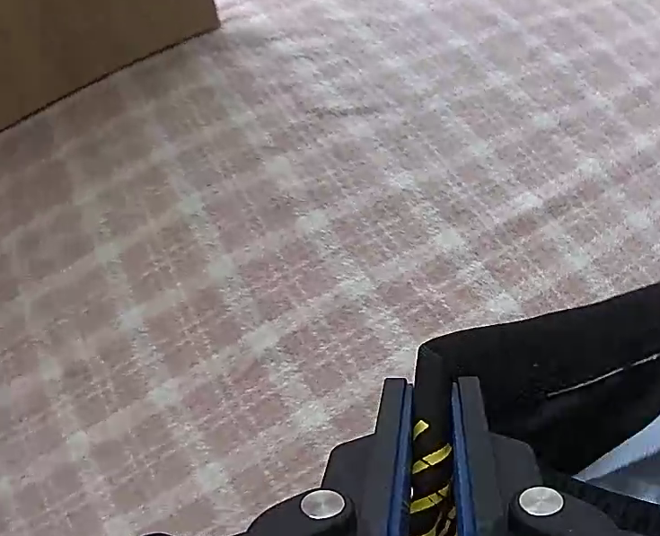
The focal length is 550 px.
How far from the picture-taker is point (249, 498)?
205mm

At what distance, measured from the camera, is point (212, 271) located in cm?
25.4

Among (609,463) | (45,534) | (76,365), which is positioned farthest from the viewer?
(76,365)

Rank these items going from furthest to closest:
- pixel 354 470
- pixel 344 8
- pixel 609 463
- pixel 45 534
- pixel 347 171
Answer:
pixel 344 8
pixel 347 171
pixel 45 534
pixel 609 463
pixel 354 470

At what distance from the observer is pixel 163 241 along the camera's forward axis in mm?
262

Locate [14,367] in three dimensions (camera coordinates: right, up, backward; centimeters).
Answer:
(-15.4, -4.8, -23.3)

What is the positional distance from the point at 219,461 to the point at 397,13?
0.293 meters

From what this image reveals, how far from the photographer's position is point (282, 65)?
31.8 cm

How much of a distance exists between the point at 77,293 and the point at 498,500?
230mm

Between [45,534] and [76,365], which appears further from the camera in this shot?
[76,365]

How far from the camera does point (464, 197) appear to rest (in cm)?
26.9

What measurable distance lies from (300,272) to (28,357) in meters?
0.140

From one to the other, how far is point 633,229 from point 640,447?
14.0cm

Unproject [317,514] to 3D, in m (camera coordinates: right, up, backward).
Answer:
(-0.003, -0.036, -0.076)

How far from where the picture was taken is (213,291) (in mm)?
249

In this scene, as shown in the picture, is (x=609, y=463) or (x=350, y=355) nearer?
(x=609, y=463)

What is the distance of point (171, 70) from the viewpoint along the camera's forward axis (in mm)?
320

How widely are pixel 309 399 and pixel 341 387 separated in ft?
0.047

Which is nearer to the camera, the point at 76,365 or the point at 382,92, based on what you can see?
the point at 76,365

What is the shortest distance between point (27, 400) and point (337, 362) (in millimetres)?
148

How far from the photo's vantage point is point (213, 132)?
0.965 ft

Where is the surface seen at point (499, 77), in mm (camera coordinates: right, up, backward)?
(101, 117, -311)

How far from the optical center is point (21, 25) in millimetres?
270
